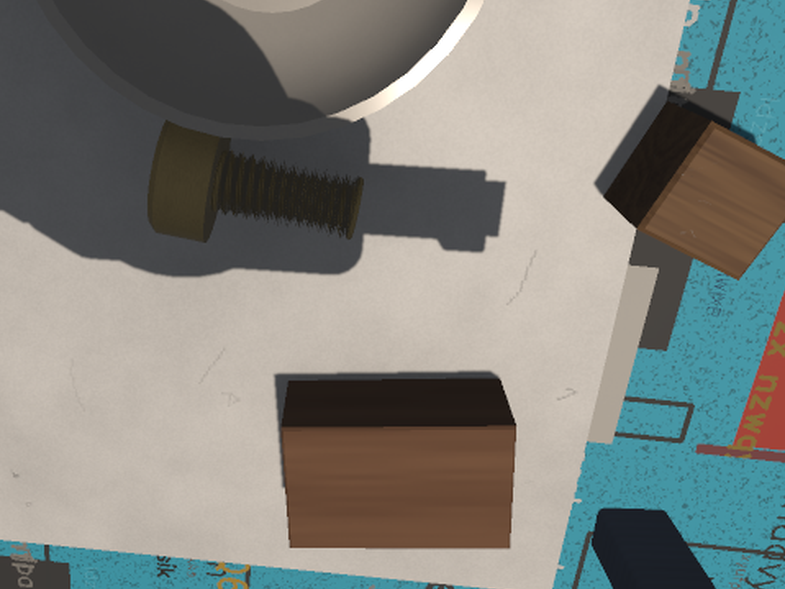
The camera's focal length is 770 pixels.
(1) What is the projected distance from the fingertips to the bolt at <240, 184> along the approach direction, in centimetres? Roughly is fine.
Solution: Approximately 8 centimetres.
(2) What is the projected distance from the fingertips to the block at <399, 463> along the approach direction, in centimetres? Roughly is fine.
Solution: Approximately 7 centimetres.
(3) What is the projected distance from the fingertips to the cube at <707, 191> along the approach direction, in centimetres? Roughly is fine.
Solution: Approximately 7 centimetres.
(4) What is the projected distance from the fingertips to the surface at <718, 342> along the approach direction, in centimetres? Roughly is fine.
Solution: Approximately 9 centimetres.
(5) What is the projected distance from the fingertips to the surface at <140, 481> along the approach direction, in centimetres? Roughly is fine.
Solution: Approximately 10 centimetres.
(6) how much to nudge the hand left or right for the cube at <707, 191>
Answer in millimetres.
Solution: From here, 90 millimetres right.
